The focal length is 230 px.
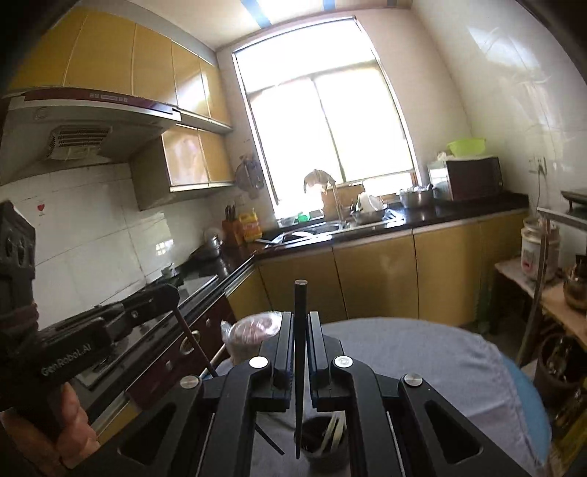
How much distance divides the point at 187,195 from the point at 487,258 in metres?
1.886

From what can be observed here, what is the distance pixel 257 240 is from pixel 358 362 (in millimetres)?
1501

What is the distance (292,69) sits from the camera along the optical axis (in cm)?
137.0

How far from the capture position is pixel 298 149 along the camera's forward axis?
1610 mm

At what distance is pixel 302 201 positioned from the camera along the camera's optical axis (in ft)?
5.690

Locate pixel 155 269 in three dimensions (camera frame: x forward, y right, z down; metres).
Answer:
(1.168, -0.858, 0.064)

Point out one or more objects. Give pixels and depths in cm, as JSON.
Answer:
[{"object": "cloth", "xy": [422, 352], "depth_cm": 46.7}]

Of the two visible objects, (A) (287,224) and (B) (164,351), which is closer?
(B) (164,351)

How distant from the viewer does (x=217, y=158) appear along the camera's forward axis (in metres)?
1.483

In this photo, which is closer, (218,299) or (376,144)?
(218,299)

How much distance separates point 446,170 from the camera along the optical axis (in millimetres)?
1035

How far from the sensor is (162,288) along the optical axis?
135mm

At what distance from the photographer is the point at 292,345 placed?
0.312ft

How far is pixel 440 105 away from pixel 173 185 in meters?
1.936

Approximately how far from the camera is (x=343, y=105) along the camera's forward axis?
1420mm

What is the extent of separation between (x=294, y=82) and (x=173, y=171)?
1.219 meters

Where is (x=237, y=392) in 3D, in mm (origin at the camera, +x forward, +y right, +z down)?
(63, -20, 44)

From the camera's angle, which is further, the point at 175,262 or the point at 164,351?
the point at 175,262
